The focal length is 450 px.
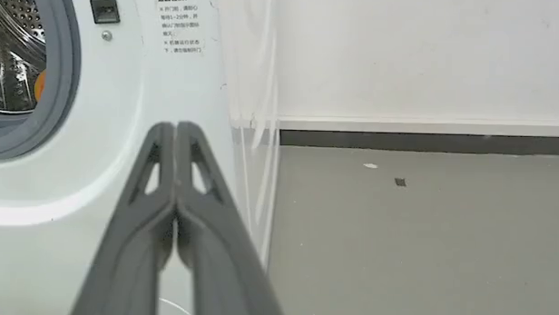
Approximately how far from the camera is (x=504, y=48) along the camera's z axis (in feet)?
2.760

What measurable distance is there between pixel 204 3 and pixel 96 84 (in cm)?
13.9

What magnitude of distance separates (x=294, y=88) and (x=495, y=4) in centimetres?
35.6

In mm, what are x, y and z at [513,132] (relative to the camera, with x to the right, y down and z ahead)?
(413, -51, 925)

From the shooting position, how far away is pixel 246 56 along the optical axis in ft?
1.450

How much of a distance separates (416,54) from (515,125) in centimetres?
22.7

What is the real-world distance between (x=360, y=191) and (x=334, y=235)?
0.400 feet

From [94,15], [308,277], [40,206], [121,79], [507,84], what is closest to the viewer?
[94,15]

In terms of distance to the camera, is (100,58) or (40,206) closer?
(100,58)

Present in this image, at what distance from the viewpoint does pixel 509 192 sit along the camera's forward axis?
0.881 m

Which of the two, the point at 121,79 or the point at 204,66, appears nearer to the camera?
the point at 204,66

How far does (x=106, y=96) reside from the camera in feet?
1.252

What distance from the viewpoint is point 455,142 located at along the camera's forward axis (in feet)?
3.122

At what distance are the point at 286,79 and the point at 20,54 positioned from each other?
1.658ft

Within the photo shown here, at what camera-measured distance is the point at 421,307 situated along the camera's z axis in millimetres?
698

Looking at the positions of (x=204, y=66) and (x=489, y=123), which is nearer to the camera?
(x=204, y=66)

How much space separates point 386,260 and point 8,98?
2.120 feet

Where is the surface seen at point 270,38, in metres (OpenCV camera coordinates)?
(-0.013, -0.189, 0.711)

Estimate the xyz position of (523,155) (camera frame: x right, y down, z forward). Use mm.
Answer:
(443, -8, 959)

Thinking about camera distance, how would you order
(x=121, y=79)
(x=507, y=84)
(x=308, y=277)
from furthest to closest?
(x=507, y=84) > (x=308, y=277) > (x=121, y=79)

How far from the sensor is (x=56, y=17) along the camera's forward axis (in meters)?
0.337

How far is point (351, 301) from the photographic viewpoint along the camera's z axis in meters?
0.701

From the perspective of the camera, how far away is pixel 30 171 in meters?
0.449
